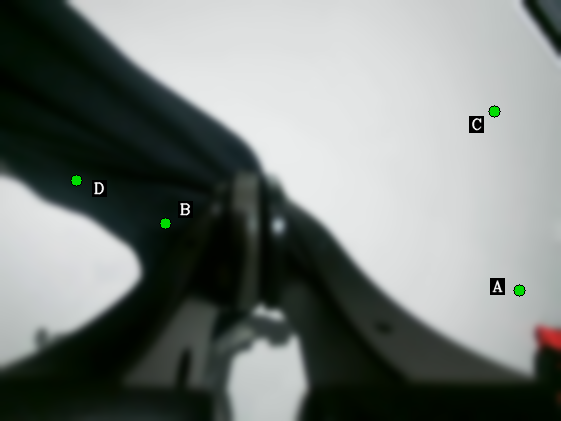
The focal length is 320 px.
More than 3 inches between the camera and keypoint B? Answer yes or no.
yes

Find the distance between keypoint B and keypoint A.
about 15.5 inches

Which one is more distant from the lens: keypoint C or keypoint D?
keypoint C

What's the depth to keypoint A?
about 14.7 inches

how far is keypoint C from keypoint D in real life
about 14.9 inches

